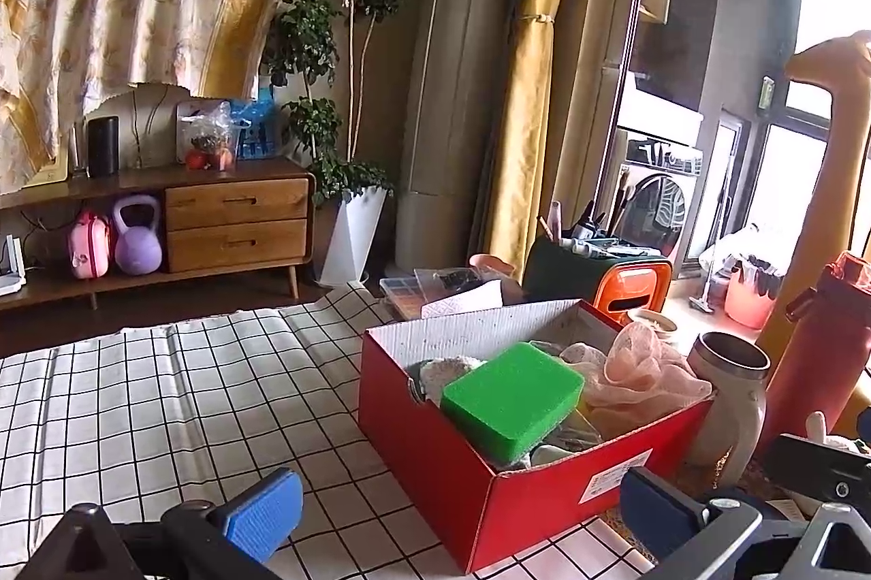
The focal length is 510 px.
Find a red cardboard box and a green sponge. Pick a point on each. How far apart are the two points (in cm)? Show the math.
Red cardboard box: at (487, 516), depth ≈ 31.9 cm
Green sponge: at (502, 406), depth ≈ 34.9 cm
Difference in the image plane ≈ 7.0 cm
Depth difference = 34.9 − 31.9 = 3.0 cm
Straight-line distance = √(difference in the image plane² + depth difference²) = √(7.0² + 3.0²) = 7.6 cm
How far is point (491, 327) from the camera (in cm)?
52.5
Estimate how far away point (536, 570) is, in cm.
36.4
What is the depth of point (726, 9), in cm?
178.4
